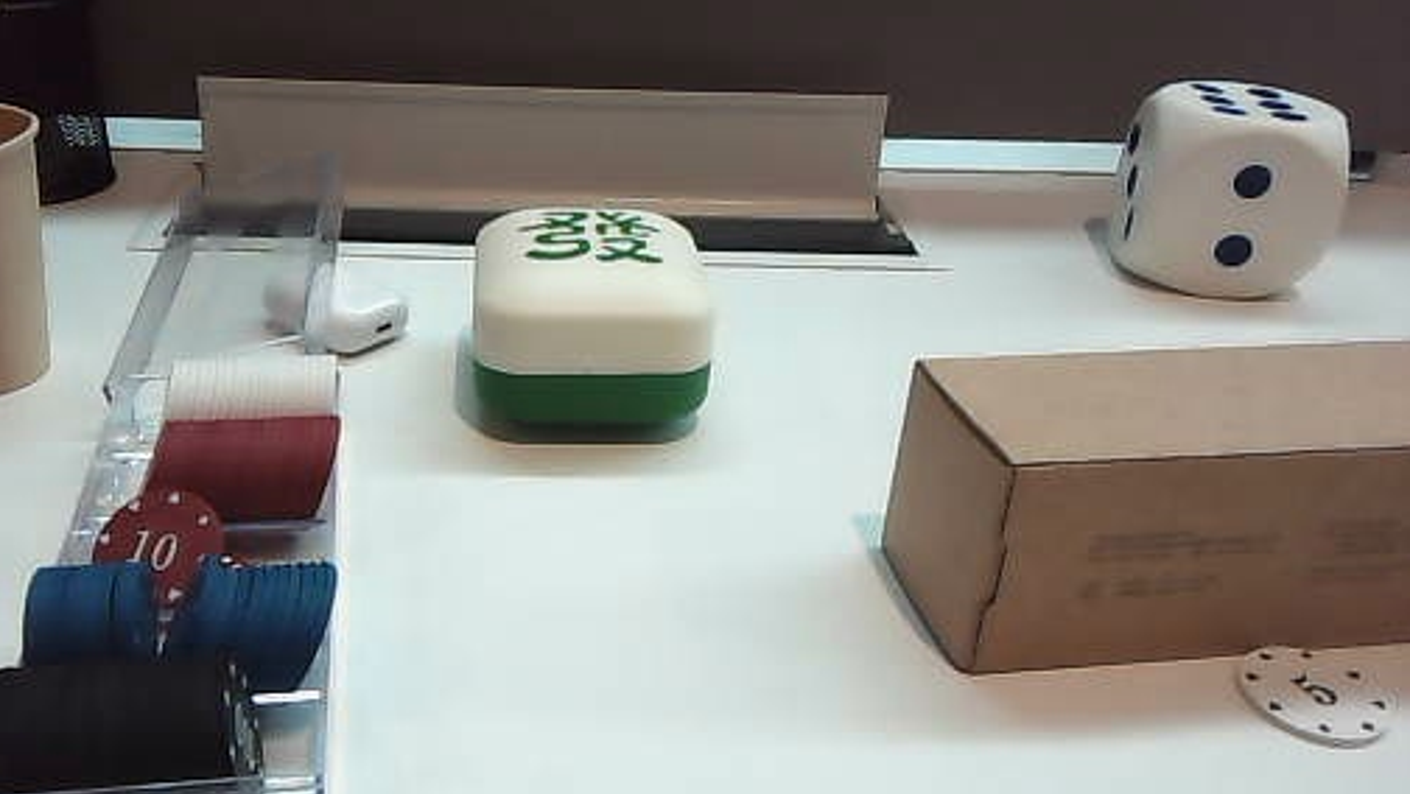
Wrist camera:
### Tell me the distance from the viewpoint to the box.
33.7 centimeters.

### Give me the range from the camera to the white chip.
35.2 centimeters.

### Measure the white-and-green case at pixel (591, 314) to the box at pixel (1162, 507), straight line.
18.9 centimeters.

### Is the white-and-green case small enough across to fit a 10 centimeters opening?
Yes.

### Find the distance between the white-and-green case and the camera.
43.6 centimeters.

